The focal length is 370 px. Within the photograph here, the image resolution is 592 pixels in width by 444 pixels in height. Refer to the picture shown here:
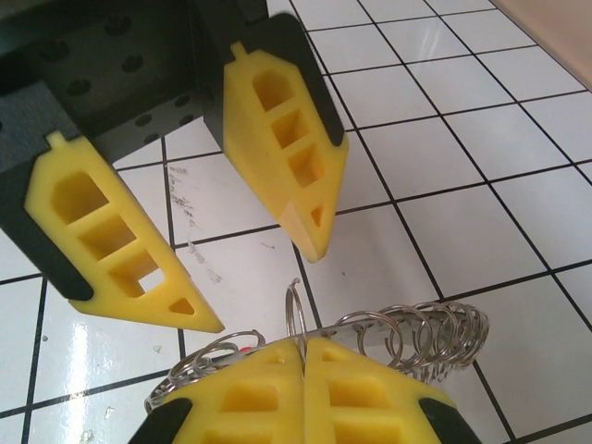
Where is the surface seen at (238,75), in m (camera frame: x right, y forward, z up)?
(-0.016, 0.099, 0.041)

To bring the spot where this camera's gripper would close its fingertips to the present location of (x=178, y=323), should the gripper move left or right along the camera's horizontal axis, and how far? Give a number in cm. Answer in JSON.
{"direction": "left", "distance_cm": 3.3}

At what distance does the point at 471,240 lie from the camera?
31.6cm

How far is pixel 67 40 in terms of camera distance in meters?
0.087

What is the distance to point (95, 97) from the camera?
10.7cm

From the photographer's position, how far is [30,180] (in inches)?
3.25

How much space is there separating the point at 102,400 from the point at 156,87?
21.7 centimetres

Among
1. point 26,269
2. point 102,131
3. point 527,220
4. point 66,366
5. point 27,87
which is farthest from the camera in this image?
point 527,220

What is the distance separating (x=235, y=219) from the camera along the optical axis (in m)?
0.322

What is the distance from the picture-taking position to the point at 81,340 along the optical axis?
0.857 ft

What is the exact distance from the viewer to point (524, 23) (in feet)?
1.739

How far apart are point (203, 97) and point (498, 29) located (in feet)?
1.794

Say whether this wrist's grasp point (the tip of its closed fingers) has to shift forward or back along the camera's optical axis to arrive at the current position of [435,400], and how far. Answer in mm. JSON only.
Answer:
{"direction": "back", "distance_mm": 31}

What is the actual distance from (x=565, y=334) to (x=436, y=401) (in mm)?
282

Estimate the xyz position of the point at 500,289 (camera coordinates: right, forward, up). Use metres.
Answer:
(0.165, 0.291, -0.052)

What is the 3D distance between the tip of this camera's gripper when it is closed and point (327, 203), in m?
0.046

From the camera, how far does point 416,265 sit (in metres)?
0.302

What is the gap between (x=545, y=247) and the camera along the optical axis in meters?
0.314

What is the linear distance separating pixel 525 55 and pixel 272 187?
20.46 inches

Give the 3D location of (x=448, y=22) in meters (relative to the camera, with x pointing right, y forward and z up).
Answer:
(0.219, 0.519, 0.292)

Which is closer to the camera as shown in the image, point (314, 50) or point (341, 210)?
point (341, 210)

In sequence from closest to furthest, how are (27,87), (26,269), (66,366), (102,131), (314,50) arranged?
(27,87) < (102,131) < (66,366) < (26,269) < (314,50)

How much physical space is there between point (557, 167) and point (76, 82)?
0.422 meters

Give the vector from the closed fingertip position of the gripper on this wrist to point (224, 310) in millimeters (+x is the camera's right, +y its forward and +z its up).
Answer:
(-56, 183, -30)

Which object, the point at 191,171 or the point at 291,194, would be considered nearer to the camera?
the point at 291,194

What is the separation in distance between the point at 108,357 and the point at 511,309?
302 millimetres

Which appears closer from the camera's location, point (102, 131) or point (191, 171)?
point (102, 131)
